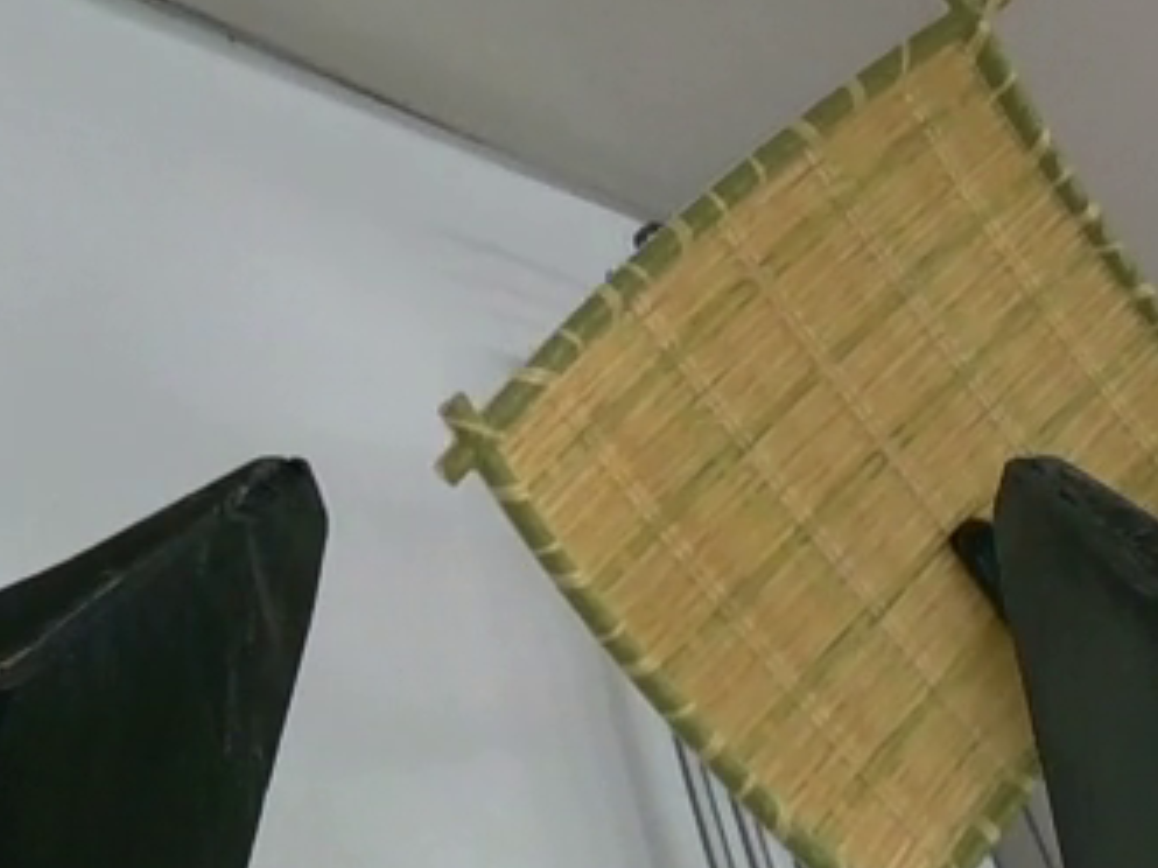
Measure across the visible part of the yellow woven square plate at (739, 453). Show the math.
True size: about 20.2 cm
Opposite edges: (664, 712), (1144, 288)
Size in pixels = sqrt((1144 - 664)^2 + (712 - 288)^2) = 640 px
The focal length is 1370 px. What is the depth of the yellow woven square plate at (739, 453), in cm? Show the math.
Depth = focal length * true size / size in pixels = 1370 * 20.2 / 640 = 43.2 cm
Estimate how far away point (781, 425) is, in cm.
39.9
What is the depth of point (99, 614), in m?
0.098
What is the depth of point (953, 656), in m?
0.416
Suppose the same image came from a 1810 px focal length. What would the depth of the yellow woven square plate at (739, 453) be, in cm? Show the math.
Depth = focal length * true size / size in pixels = 1810 * 20.2 / 640 = 57.1 cm
